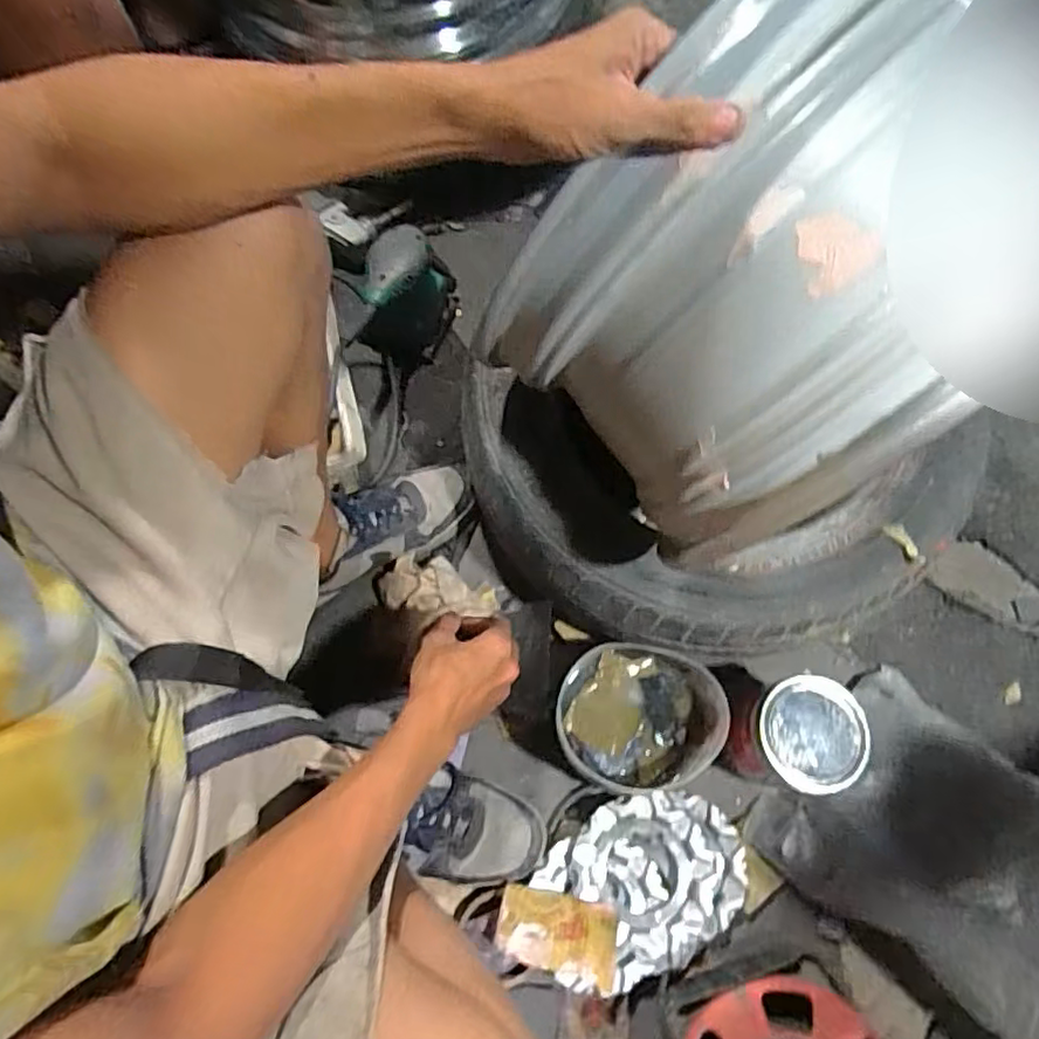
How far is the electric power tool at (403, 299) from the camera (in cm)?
86.9
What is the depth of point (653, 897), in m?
0.65
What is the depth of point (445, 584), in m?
0.75
